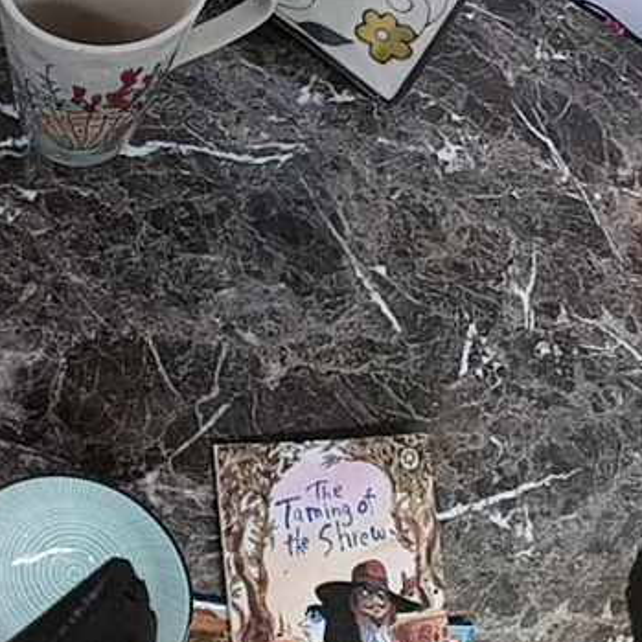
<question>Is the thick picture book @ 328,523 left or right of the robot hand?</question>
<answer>left</answer>
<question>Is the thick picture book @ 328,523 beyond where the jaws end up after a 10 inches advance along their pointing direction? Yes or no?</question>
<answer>No.</answer>
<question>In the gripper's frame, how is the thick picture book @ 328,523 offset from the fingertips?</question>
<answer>Left by 1.3 inches; down by 7.2 inches; forward by 7.2 inches.</answer>
